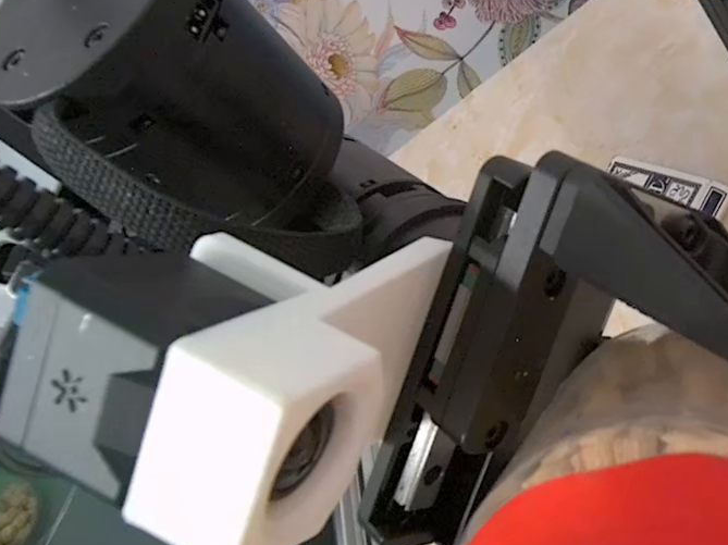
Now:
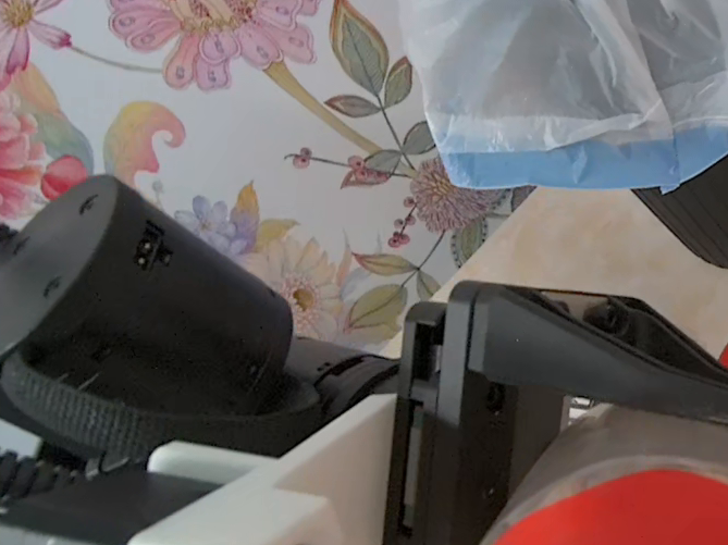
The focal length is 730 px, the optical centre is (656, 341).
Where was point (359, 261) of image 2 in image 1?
[401, 37]
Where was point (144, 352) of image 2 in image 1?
moved
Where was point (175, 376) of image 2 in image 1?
moved
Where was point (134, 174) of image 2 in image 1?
out of view
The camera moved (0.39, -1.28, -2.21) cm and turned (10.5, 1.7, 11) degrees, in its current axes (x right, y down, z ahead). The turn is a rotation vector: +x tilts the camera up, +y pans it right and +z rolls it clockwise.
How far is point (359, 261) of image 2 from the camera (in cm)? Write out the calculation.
Same point in image 1: (401, 37)
Lens distortion: small, but non-square pixels can throw off triangulation
Depth ~ 74.8 cm
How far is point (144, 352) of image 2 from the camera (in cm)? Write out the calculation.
Same point in image 1: it moved, so can't triangulate
Depth ~ 18.2 cm
